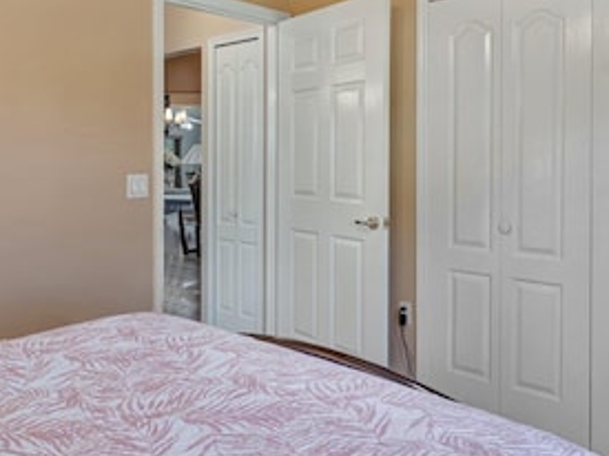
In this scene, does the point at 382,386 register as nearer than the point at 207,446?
No

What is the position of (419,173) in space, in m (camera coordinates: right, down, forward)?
(0.55, -0.28, 3.04)

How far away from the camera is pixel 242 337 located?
1788mm

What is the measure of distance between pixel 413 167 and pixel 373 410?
200cm

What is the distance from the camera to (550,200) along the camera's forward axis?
2.68 m

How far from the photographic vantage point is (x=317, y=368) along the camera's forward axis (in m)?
1.50

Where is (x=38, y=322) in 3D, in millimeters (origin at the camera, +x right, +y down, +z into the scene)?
(-1100, 380, 2501)

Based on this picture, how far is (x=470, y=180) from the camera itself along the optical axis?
288 cm

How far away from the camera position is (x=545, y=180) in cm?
267

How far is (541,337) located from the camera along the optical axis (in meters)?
2.78

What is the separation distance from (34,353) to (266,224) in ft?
6.87

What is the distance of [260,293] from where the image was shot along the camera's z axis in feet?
12.2

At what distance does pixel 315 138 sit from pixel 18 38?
1.55 m

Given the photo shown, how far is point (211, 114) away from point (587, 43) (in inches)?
92.4

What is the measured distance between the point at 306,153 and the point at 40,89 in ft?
4.69

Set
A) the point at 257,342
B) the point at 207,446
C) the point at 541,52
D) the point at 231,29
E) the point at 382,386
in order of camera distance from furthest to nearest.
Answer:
the point at 231,29 > the point at 541,52 > the point at 257,342 > the point at 382,386 > the point at 207,446

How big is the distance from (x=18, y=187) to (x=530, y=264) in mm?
2169

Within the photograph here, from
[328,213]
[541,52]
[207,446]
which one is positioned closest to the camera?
[207,446]

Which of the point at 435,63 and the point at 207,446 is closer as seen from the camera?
the point at 207,446

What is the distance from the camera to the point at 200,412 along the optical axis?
1249 mm

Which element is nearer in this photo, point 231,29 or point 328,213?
point 328,213

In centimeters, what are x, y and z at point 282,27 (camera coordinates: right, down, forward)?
(-13, -113, 336)

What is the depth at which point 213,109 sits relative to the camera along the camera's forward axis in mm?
4032
